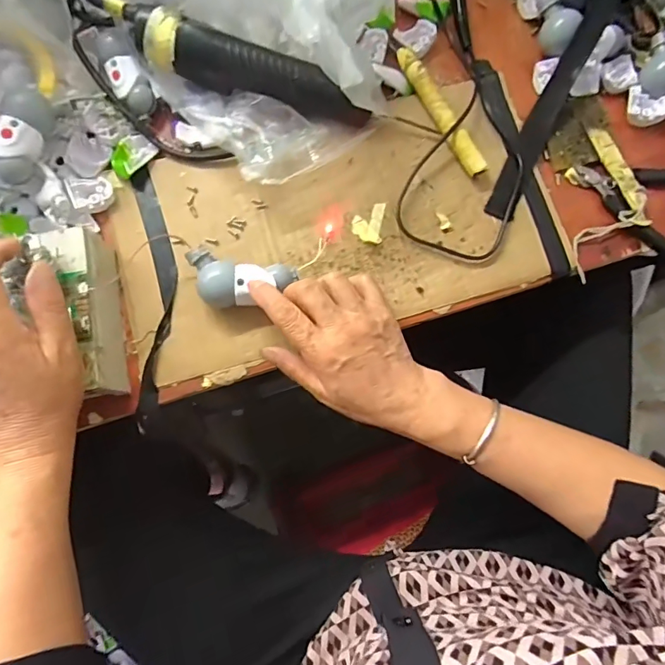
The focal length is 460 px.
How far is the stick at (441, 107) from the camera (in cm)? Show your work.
Edges: (399, 48), (480, 174)
Physical span ≈ 12.9 cm
Span in the image = √((480 - 399)² + (174 - 48)²) = 150 px
Depth = focal length × physical span / span in the image = 460 × 12.9 / 150 = 39.6 cm
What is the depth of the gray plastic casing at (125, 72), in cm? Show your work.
Edges: (99, 31), (149, 115)
Physical span ≈ 8.2 cm
Span in the image = √((149 - 99)² + (115 - 31)²) = 98 px
Depth = focal length × physical span / span in the image = 460 × 8.2 / 98 = 38.5 cm
